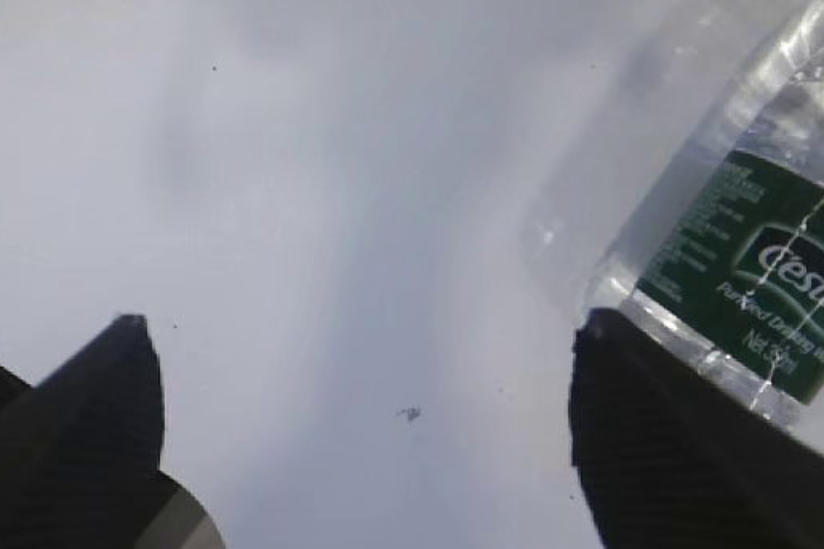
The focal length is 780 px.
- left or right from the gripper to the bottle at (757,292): right
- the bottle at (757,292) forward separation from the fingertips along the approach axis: 87 mm
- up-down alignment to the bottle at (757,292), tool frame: 51 mm down
